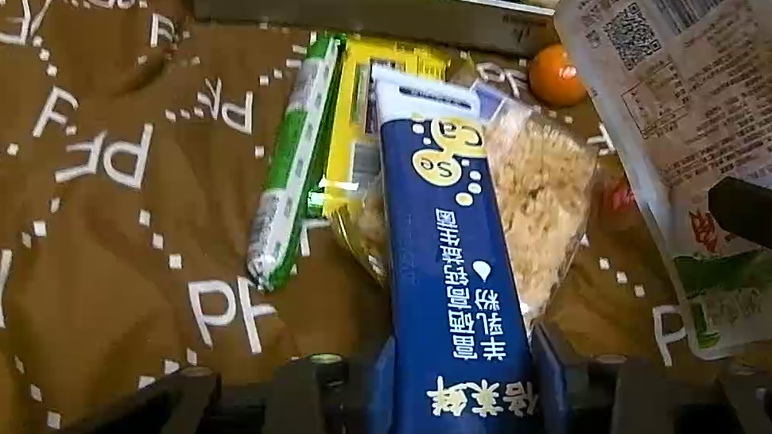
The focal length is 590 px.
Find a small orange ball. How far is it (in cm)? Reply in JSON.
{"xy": [556, 75], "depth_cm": 30.6}
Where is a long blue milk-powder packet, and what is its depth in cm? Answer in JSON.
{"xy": [456, 246], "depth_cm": 15.8}
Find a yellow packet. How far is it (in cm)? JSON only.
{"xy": [352, 115], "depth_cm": 24.6}
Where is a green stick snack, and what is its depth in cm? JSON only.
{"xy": [297, 158], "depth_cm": 22.1}
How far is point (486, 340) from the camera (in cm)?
13.9
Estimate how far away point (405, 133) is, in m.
0.186
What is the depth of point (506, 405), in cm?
12.7
